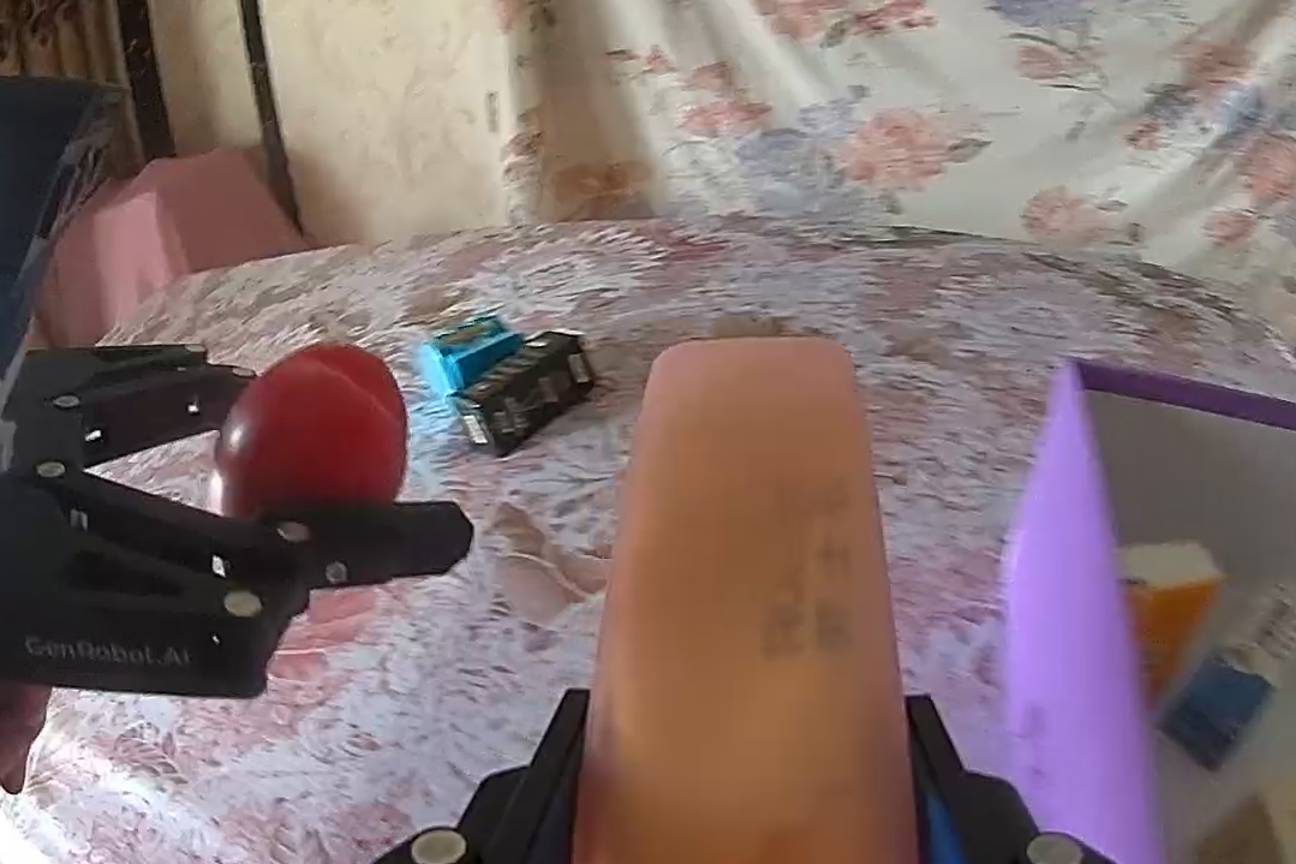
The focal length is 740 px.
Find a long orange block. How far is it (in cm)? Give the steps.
Position in the image: (751, 689)
Opposite edges: (590, 707), (905, 703)
Apparent size = √((905 − 590)² + (707 − 703)²) = 315 px
Actual size ≈ 4.5 cm
Distance from the camera = focal length × actual size / apparent size = 740 × 4.5 / 315 = 10.6 cm
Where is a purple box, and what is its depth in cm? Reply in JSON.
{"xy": [1076, 689], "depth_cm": 19.7}
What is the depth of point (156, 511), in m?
0.111
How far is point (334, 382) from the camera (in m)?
0.152
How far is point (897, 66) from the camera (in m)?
0.721
